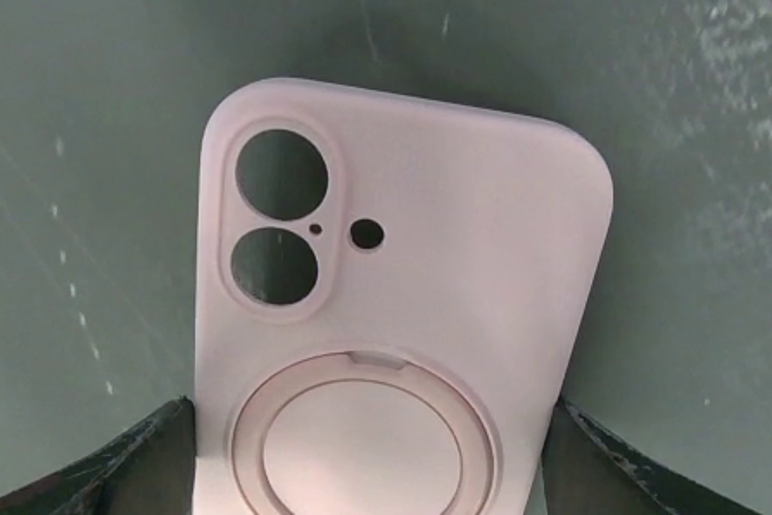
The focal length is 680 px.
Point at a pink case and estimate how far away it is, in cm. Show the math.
Location: (375, 412)
Endpoints: (195, 362), (548, 420)
Apparent size = sqrt((548 - 195)**2 + (420 - 362)**2) = 358 px
Physical size ~ 7.3 cm
Depth = focal length * physical size / apparent size = 680 * 7.3 / 358 = 13.9 cm
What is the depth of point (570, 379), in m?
0.15
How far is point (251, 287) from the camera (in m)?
0.14
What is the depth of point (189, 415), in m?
0.14
